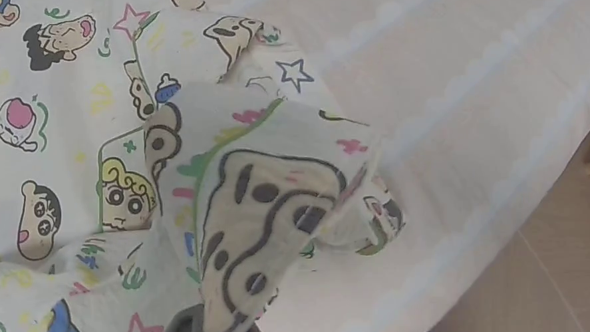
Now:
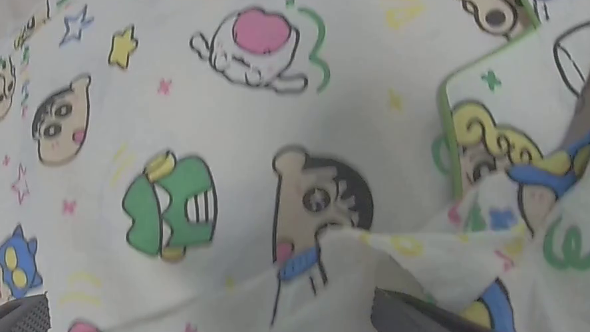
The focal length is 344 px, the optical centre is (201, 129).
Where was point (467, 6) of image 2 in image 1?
[135, 101]
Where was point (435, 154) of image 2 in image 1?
[96, 186]
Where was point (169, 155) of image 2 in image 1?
out of view
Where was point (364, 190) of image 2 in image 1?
[58, 206]
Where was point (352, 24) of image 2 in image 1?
[65, 112]
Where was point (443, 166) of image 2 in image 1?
[98, 193]
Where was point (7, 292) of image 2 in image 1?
out of view
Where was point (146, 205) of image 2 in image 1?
out of view
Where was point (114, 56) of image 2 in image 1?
out of view
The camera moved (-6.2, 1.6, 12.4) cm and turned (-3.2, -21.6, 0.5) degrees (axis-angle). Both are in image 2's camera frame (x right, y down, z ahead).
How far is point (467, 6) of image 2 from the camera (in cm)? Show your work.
Match in image 1: (135, 101)
Lens distortion: too large to triangulate
Depth ≈ 11.1 cm
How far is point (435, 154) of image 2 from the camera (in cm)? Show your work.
Match in image 1: (96, 186)
Lens distortion: too large to triangulate
Depth ≈ 9.9 cm
